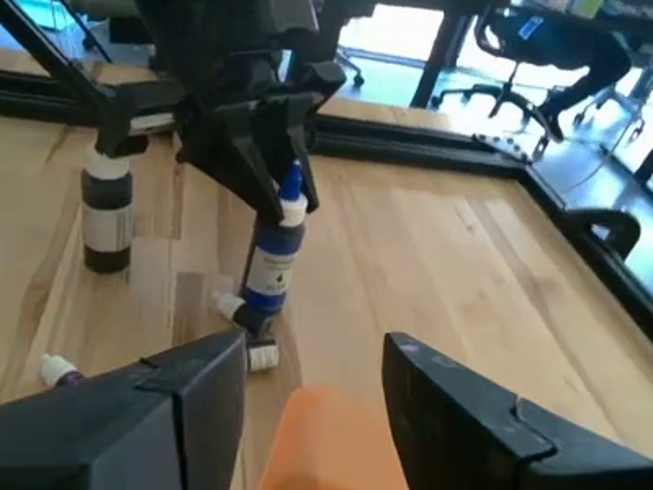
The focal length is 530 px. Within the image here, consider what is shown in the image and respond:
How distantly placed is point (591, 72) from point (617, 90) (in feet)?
2.785

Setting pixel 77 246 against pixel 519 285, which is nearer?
pixel 77 246

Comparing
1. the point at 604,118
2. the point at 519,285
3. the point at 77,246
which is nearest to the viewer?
the point at 77,246

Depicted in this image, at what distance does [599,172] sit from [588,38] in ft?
2.404

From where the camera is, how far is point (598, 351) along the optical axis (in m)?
0.451

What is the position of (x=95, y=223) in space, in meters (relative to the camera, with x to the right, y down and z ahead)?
(-0.159, -0.015, 0.349)

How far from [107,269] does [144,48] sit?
1.534ft

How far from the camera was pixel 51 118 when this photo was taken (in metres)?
0.522

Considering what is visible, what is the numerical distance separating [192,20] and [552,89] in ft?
10.575

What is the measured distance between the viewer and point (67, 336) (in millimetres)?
323

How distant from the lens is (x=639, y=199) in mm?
2813

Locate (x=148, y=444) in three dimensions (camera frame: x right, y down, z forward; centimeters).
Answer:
(-1.9, 2.1, 5.3)

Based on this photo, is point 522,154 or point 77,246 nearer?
point 77,246

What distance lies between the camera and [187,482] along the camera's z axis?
0.199ft

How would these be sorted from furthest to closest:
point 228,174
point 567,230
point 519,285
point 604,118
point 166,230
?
point 604,118, point 567,230, point 519,285, point 166,230, point 228,174

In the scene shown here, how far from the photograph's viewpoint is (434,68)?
2.532 meters

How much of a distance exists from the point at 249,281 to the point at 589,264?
1.218ft

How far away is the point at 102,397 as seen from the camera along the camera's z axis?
60 millimetres

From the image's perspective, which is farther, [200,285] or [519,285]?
[519,285]

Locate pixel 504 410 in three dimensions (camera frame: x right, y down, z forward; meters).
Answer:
(0.023, 0.022, 0.073)

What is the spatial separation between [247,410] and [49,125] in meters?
0.383

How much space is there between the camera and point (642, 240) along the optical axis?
2.455m

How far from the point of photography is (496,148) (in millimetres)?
687
